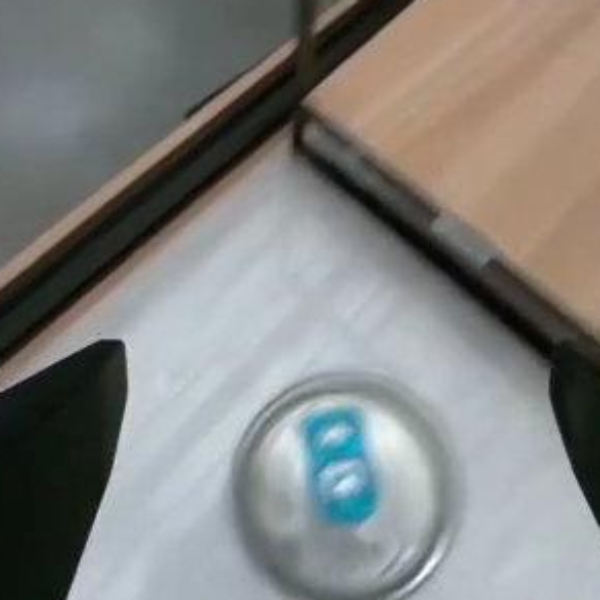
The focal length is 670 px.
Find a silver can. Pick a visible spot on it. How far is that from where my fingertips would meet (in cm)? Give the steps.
Where the fingertips would meet: pixel (332, 367), depth ≈ 11.0 cm
Silver can: pixel (344, 479), depth ≈ 26.8 cm
Forward = object depth − fingertip depth = 26.8 − 11.0 = 15.8 cm
Right of the fingertips ≈ 1.9 cm
Down from the fingertips ≈ 7.3 cm
Total distance = √(forward² + right² + down²) = √(15.8² + 1.9² + 7.3²) = 17.5 cm
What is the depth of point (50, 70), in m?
1.371
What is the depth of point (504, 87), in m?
0.290
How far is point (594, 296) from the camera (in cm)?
25.3
